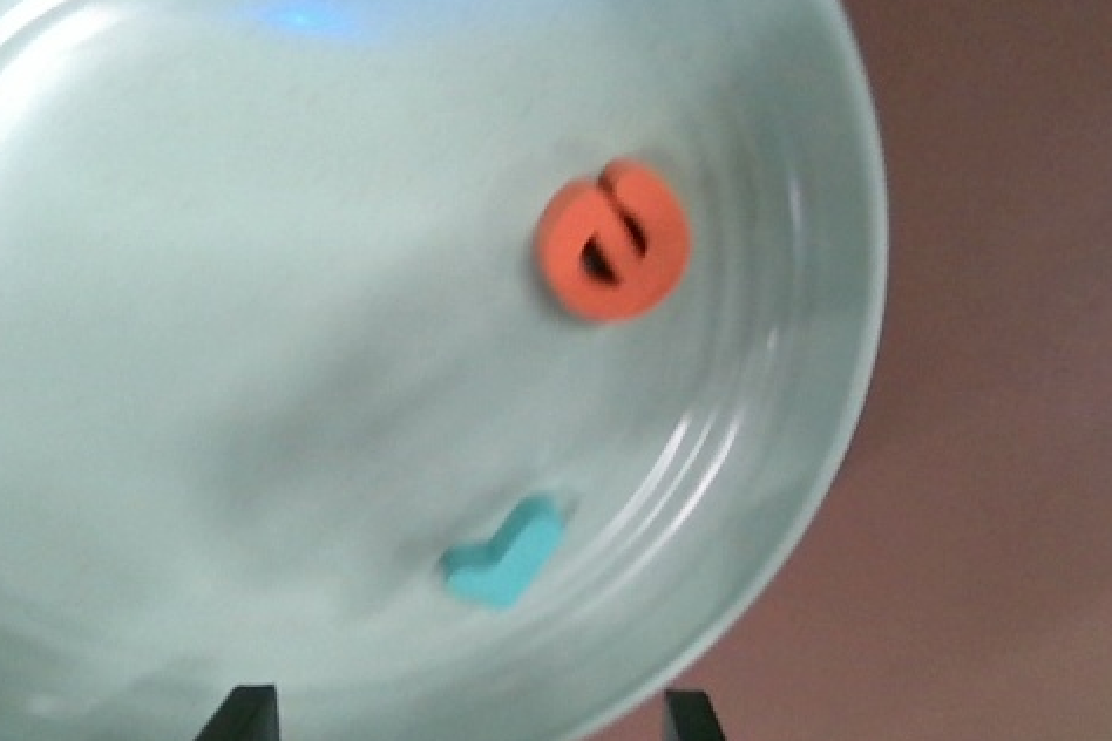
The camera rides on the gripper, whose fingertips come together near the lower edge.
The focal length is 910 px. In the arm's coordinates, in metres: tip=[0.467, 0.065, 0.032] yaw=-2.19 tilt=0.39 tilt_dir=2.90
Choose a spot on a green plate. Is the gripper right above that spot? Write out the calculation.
Green plate: pixel (59, 418)
Going straight down, the gripper lands at: (459, 612)
Gap right in the picture ≈ -0.068 m
Gap up in the picture ≈ 0.054 m
Picture right, in the arm's axes = (cos(yaw), sin(yaw)) = (cos(-2.19), sin(-2.19)) = (-0.580, -0.814)
Picture up, in the arm's axes = (-sin(yaw), cos(yaw)) = (0.814, -0.580)
Move = gap right × picture right + gap up × picture up = -0.068 × (-0.580, -0.814) + 0.054 × (0.814, -0.580) = (0.083, 0.024) m
Target = tip + move = (0.467, 0.065) + (0.083, 0.024) = (0.550, 0.089) m
Distance to move = √(0.083² + 0.024²) = 0.086 m
Lined up (within 0.02 m)? 0.086 ≥ 0.02, so no
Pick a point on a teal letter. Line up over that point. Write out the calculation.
Teal letter: pixel (503, 554)
Going straight down, the gripper lands at: (459, 612)
Gap right in the picture ≈ 0.009 m
Gap up in the picture ≈ 0.016 m
Picture right, in the arm's axes = (cos(yaw), sin(yaw)) = (cos(-2.19), sin(-2.19)) = (-0.580, -0.814)
Picture up, in the arm's axes = (-sin(yaw), cos(yaw)) = (0.814, -0.580)
Move = gap right × picture right + gap up × picture up = 0.009 × (-0.580, -0.814) + 0.016 × (0.814, -0.580) = (0.008, -0.017) m
Target = tip + move = (0.467, 0.065) + (0.008, -0.017) = (0.475, 0.048) m
Distance to move = √(0.008² + (-0.017)²) = 0.019 m
Already lined up (within 0.02 m)? 0.019 < 0.02, so yes
